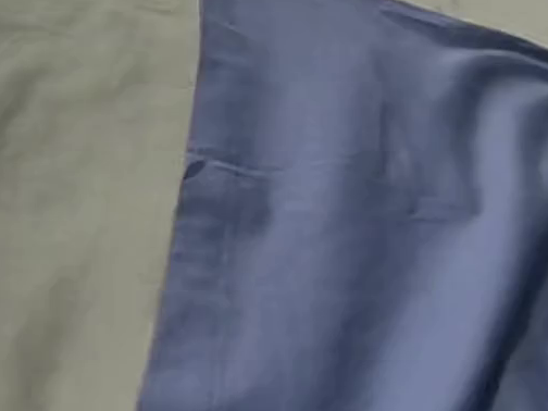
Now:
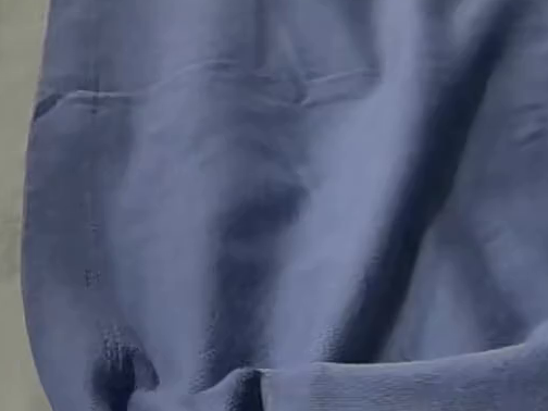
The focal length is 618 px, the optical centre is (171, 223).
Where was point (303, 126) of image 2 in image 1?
[413, 237]
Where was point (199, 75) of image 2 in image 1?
[329, 175]
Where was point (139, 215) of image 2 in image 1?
[277, 289]
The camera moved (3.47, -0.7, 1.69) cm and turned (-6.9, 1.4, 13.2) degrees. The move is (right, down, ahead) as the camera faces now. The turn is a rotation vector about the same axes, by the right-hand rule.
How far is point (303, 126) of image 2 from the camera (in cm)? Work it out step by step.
Same point in image 1: (413, 237)
Lens distortion: too large to triangulate
Depth by eye: about 19.0 cm
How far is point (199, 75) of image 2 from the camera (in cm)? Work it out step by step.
Same point in image 1: (329, 175)
Lens distortion: small
With the camera's turn undone = (329, 175) rotated by (6.9, -1.4, -13.2) degrees = (292, 66)
Disparity in x = 292 - 199 = 93 px
Pixels from centre = 292 - 171 = 121 px
Depth = (focal length * move right - pixels from centre * move ahead) / disparity = (618 * 3.47 - 121 * 1.69) / 93 = (2144.46 - 204.49) / 93 = 1939.97 / 93 = 20.9 cm
